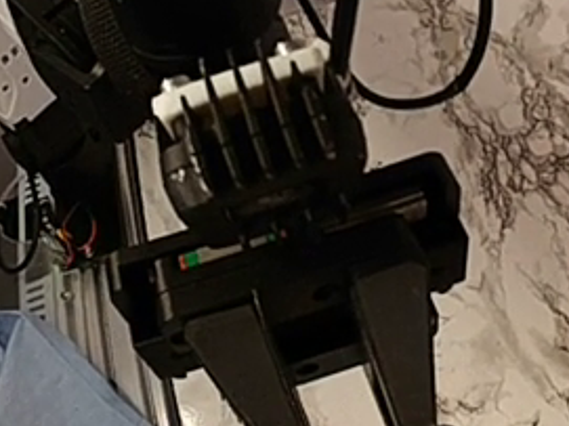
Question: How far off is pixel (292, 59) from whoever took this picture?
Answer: Maybe 13.6 cm.

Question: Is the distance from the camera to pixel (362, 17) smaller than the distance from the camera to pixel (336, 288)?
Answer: no

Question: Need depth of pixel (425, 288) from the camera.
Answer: It's 18.2 cm away.

